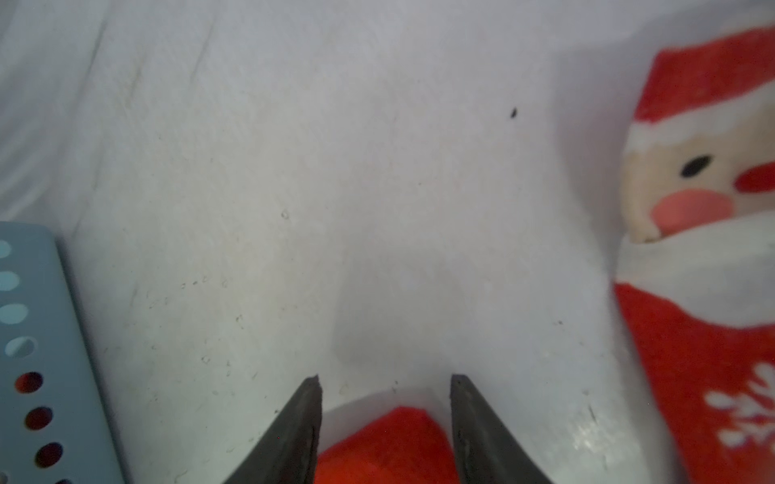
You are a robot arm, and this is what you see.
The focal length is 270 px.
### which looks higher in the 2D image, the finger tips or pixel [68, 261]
In the 2D image, pixel [68, 261] appears higher than the finger tips.

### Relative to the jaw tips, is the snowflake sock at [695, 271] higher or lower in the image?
In the image, the snowflake sock at [695, 271] appears higher than the jaw tips.

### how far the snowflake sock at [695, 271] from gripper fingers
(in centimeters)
9.9 cm, roughly.

